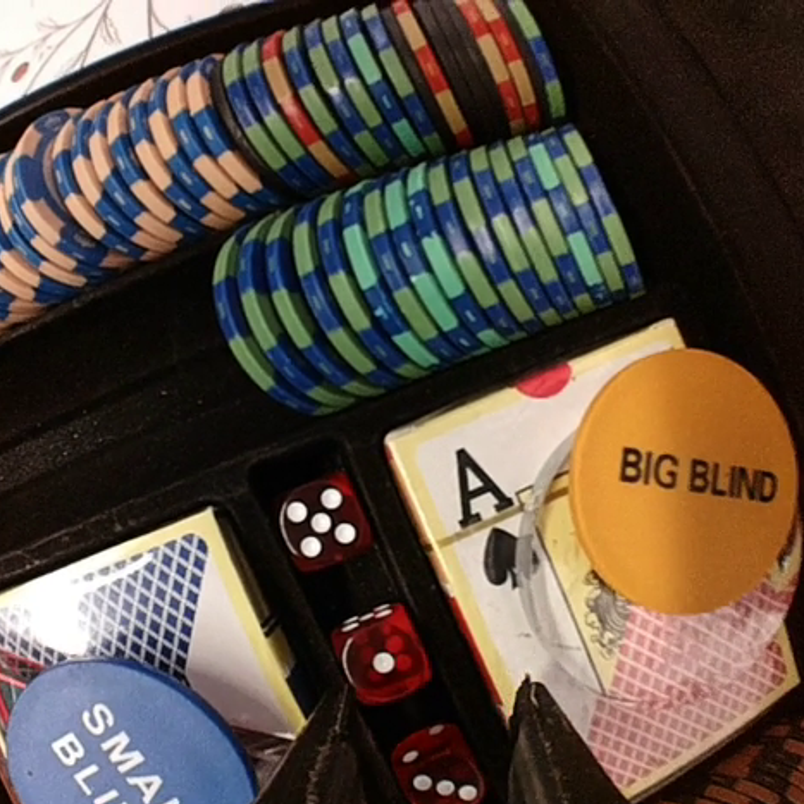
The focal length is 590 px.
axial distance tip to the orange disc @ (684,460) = 2.1 centimeters
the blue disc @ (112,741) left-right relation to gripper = left
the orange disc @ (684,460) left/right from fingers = right by 4.4 centimeters
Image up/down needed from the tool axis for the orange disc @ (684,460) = up
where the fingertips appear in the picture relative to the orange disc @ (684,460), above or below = below
